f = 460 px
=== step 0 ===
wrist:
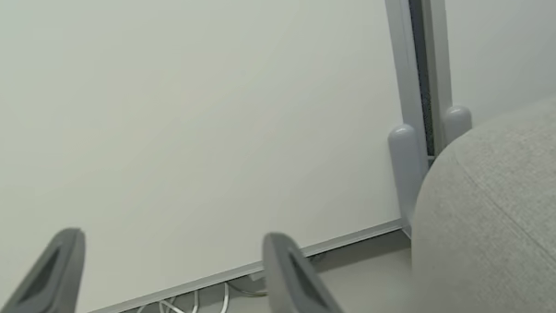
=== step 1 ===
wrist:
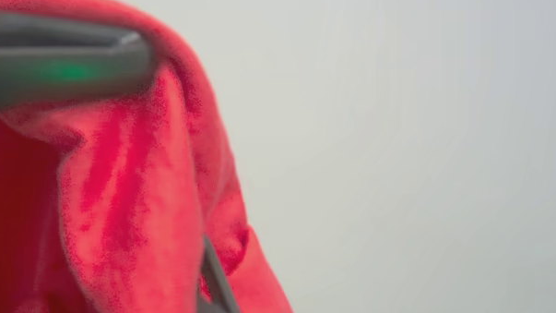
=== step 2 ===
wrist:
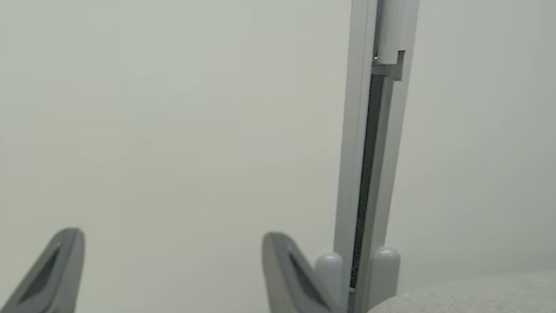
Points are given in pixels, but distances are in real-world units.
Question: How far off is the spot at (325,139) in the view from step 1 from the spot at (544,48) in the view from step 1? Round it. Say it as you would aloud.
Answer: Twenty-two centimetres

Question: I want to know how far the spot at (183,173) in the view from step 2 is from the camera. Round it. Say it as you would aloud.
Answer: Fifty-six centimetres

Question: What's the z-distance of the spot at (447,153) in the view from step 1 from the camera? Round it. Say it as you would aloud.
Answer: Fifty-four centimetres

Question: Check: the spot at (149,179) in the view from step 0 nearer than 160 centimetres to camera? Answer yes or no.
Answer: Yes

